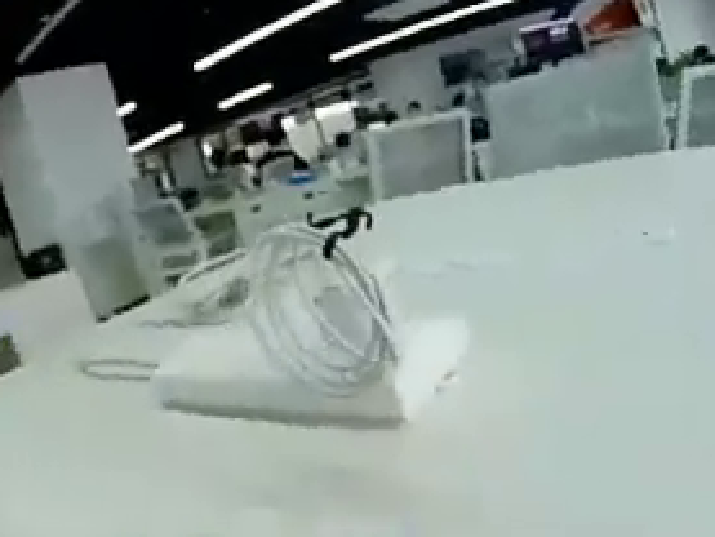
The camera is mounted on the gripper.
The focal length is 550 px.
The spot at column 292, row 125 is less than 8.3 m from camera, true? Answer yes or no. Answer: yes
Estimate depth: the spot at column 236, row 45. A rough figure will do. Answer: 4.9 m
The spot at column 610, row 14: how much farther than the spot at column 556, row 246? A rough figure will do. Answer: 3.7 m
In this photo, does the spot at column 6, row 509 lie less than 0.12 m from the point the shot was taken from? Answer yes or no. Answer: no
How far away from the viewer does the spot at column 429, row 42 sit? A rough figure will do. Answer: 4.9 m
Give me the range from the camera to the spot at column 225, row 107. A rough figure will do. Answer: 5.2 m
